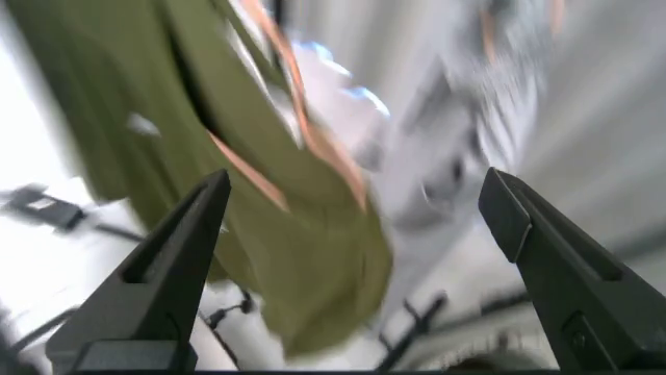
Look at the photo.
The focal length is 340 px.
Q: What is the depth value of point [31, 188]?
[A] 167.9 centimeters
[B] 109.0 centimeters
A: B
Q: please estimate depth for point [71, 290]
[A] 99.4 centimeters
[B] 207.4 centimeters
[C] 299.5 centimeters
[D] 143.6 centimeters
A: A
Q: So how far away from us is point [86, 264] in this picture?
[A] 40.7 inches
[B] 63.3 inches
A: A
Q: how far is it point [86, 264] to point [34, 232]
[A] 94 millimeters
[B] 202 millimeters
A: B
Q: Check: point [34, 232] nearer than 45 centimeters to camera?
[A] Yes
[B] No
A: B
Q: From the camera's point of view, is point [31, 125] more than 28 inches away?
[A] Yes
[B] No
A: A
